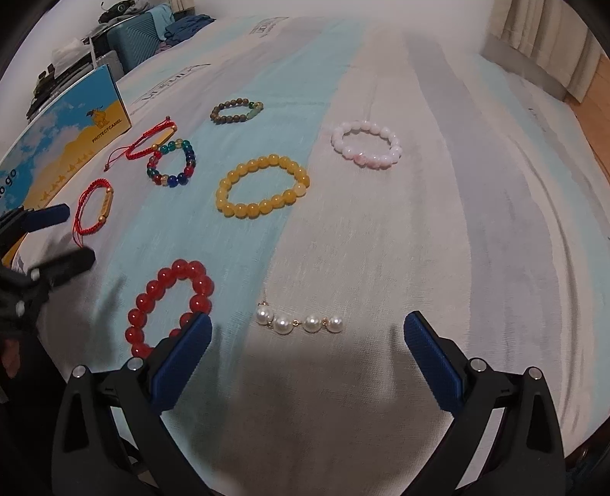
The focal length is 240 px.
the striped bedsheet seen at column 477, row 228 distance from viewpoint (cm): 16.3
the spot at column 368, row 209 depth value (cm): 17.0
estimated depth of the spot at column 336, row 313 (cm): 13.5
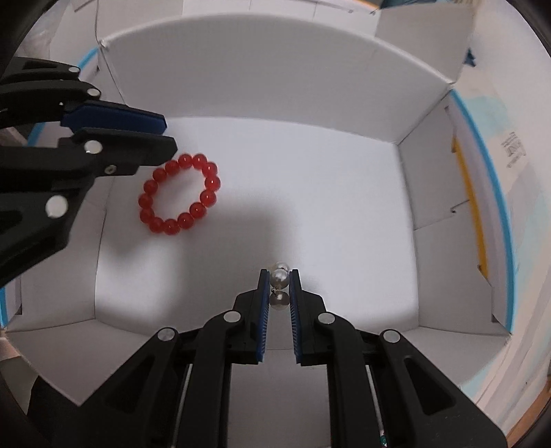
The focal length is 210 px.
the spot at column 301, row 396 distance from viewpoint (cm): 8.1
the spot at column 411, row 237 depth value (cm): 19.6
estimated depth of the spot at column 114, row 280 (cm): 14.2
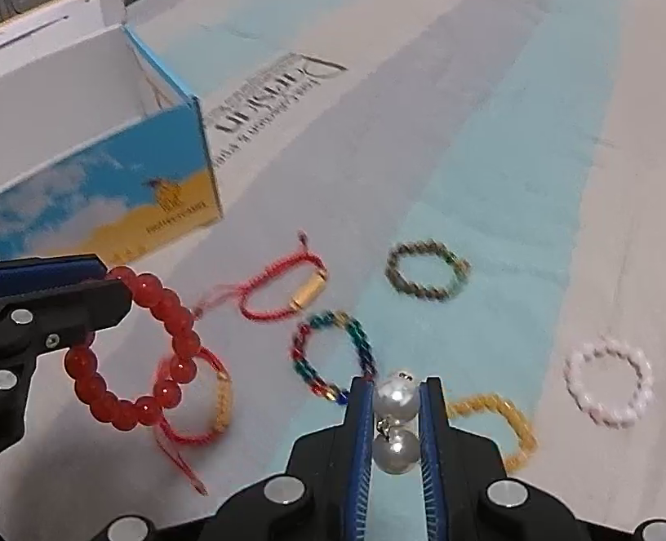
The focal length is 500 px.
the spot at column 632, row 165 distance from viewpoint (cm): 47.9
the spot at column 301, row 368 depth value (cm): 33.1
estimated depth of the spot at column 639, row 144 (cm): 50.6
